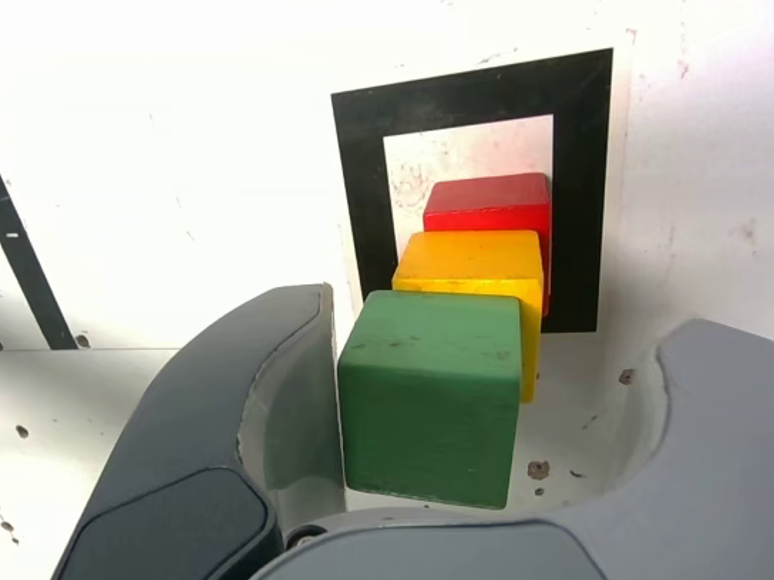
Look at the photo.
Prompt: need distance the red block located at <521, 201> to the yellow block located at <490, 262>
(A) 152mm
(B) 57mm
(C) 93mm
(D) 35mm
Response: D

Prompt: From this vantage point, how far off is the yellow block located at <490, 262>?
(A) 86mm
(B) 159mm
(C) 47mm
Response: B

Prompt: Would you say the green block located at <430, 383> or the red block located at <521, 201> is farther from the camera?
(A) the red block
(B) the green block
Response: A

